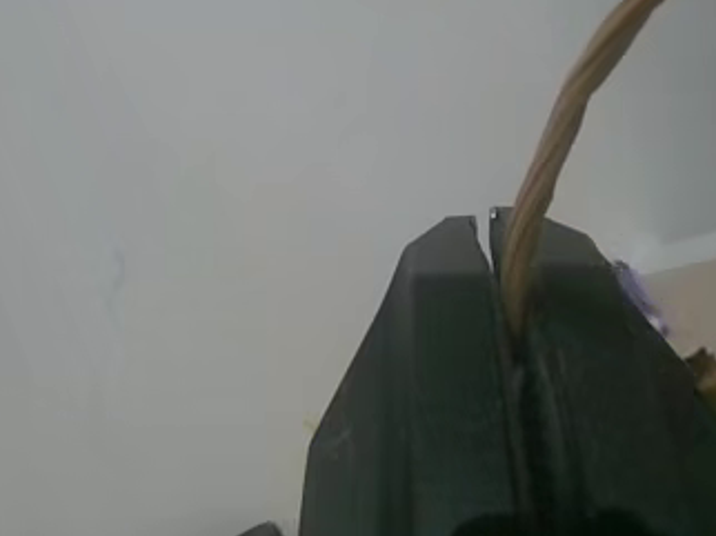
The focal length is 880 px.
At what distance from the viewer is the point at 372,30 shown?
82.4 cm

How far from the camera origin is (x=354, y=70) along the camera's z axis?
2.668ft

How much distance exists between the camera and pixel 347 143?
80.4cm

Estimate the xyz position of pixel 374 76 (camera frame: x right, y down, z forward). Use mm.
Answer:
(17, -182, 820)

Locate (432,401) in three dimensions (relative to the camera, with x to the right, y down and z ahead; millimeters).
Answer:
(6, 10, 65)

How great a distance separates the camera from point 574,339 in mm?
69

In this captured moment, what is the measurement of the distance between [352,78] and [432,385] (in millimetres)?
768

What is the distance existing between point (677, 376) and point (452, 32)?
2.726 ft

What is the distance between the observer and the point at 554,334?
0.07 m

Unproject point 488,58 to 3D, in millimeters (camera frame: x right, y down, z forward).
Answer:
(133, -214, 874)

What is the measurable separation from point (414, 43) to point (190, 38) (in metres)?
0.21

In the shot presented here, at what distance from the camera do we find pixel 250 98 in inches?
30.78

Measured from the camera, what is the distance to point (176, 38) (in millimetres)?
775

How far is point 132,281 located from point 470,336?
0.66 meters

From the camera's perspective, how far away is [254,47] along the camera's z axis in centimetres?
78.8

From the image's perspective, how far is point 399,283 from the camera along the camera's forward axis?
80 millimetres
